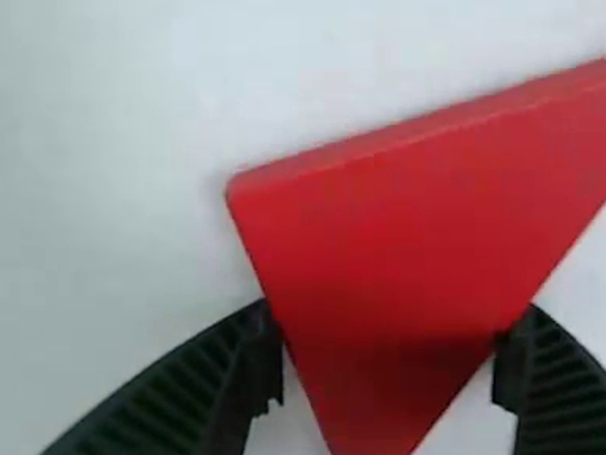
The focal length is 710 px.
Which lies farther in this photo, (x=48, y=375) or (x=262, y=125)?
(x=48, y=375)

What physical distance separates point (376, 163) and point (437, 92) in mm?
15

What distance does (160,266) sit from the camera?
129mm

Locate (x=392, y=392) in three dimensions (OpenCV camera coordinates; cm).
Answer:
(1.7, 3.2, 13.8)

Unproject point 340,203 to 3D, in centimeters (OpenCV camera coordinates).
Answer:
(0.6, -0.4, 11.9)

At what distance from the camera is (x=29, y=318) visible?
5.33 inches

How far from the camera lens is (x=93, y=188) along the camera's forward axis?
12.2cm

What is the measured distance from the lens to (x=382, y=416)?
0.141 m

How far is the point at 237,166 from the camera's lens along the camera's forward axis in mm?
120

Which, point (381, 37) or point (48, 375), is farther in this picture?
point (48, 375)

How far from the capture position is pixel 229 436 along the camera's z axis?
10.9cm

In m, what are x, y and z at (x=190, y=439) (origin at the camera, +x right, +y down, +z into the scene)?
(-0.015, 0.028, 0.096)

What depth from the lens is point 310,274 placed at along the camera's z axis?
125mm

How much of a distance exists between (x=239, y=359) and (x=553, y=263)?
0.188 ft

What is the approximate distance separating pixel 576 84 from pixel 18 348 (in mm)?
111

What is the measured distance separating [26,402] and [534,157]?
10.8 cm

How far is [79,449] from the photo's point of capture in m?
0.092

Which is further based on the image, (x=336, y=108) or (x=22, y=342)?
(x=22, y=342)

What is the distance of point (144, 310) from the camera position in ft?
0.436
